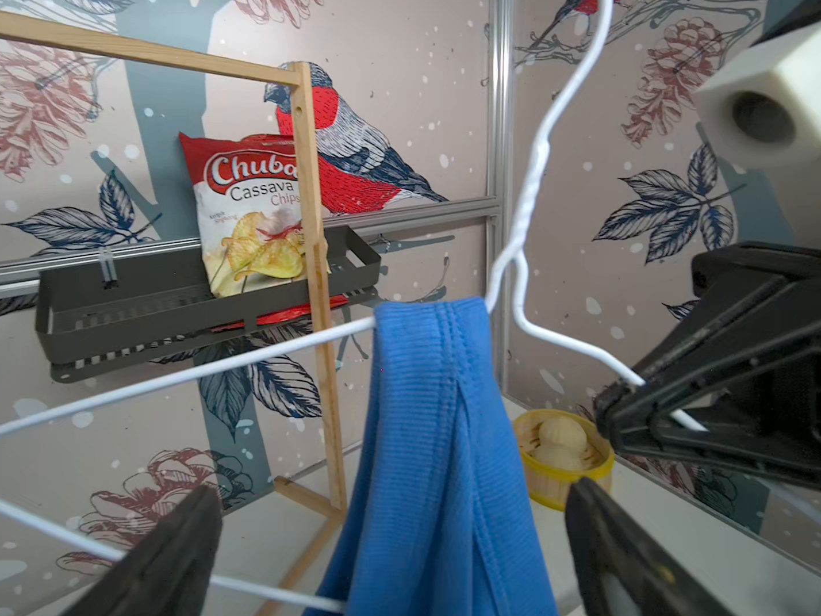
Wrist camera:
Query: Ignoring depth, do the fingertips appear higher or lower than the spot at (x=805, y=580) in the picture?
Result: Higher.
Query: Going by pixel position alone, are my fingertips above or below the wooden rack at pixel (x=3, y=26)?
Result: Below.
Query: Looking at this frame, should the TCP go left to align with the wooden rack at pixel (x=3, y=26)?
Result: Yep.
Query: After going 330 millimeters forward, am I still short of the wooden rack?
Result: Nope.
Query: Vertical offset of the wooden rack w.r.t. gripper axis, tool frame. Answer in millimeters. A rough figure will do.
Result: Up by 109 millimeters.
